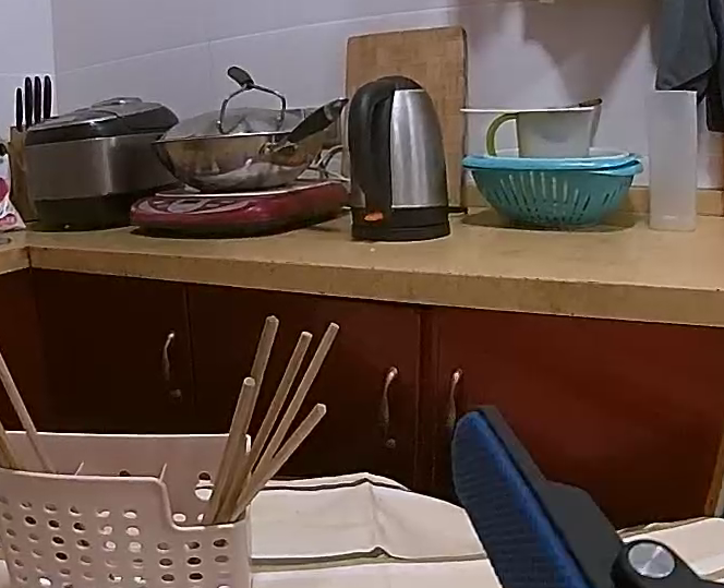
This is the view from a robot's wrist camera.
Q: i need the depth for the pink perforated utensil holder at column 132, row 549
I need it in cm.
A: 40.6 centimeters.
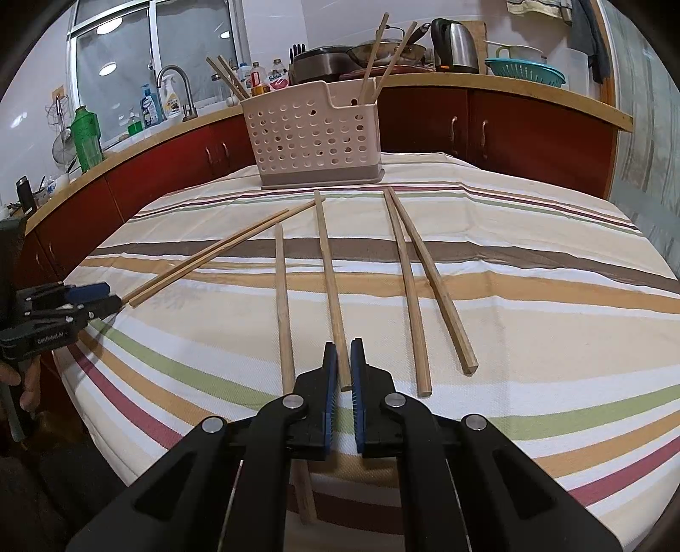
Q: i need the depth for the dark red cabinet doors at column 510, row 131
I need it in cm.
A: 43.0 centimeters.
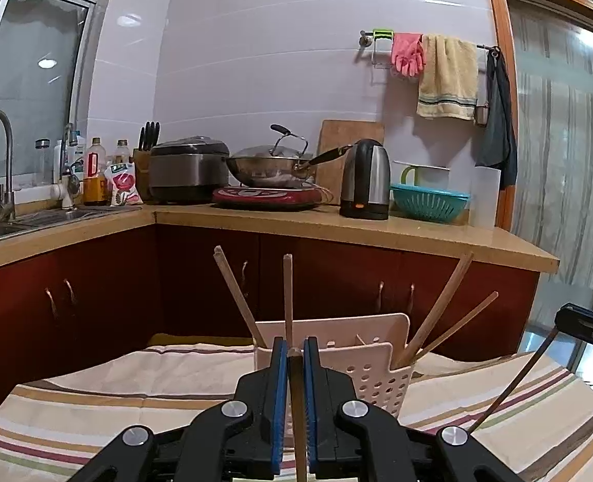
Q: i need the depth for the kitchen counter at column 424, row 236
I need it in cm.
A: 69.0 centimeters.
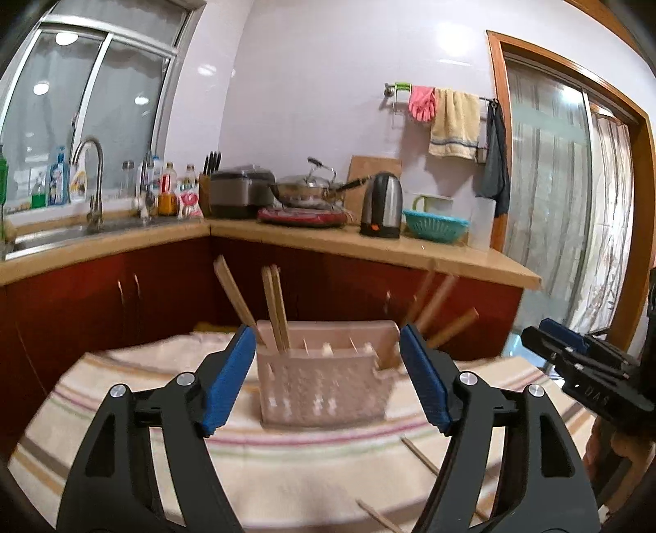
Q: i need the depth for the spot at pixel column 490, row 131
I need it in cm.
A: 88.2 centimeters.
